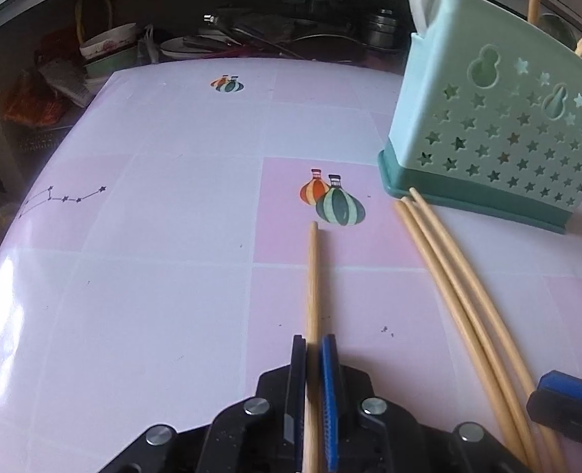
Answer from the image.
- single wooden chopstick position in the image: x=313, y=281
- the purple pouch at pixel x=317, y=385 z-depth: no purple pouch in this image
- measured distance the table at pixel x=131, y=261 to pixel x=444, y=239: 18.1 cm
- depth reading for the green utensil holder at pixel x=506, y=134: 15.8 cm
